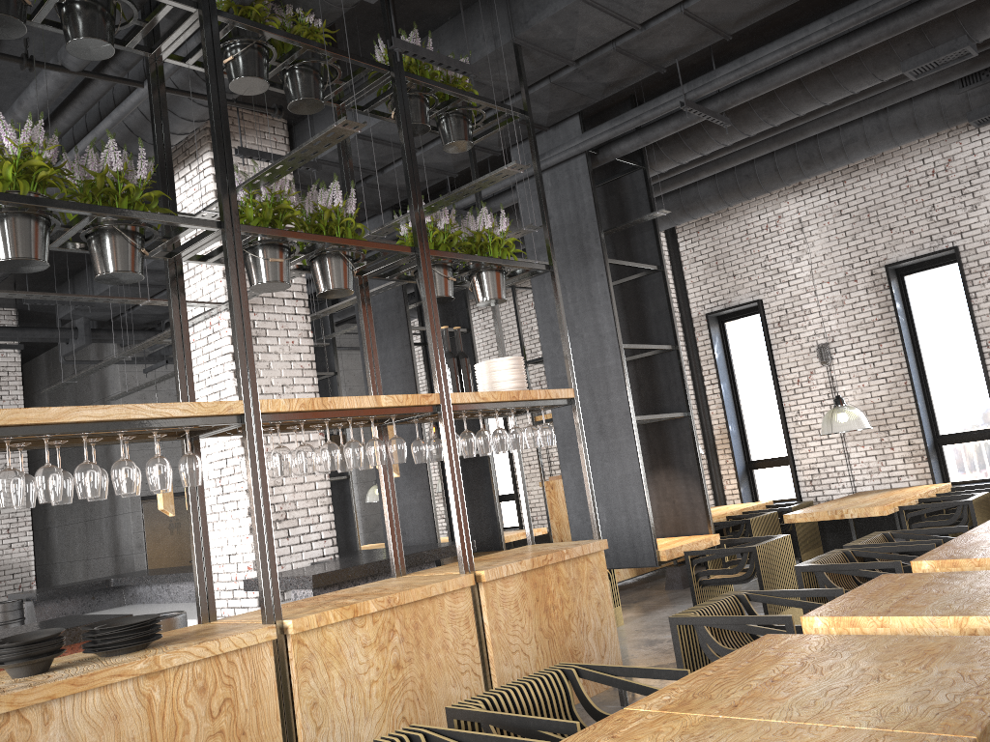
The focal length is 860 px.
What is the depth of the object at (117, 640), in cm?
354.3
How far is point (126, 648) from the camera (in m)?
3.522
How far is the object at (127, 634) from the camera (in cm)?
354.7
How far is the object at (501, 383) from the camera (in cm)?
566.0
